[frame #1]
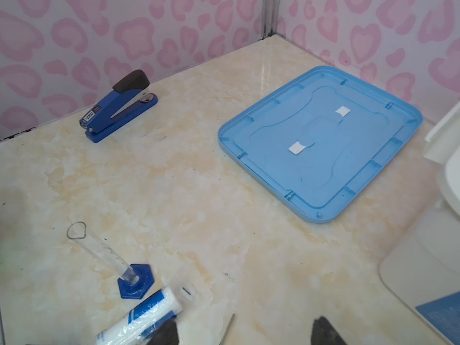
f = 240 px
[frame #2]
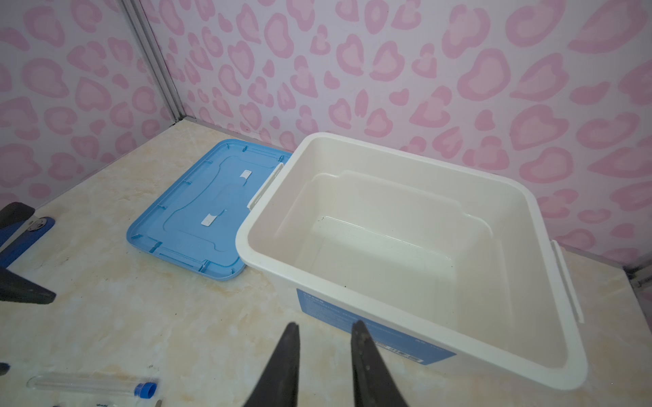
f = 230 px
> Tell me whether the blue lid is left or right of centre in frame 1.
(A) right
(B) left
(A) right
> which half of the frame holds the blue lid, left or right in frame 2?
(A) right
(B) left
(B) left
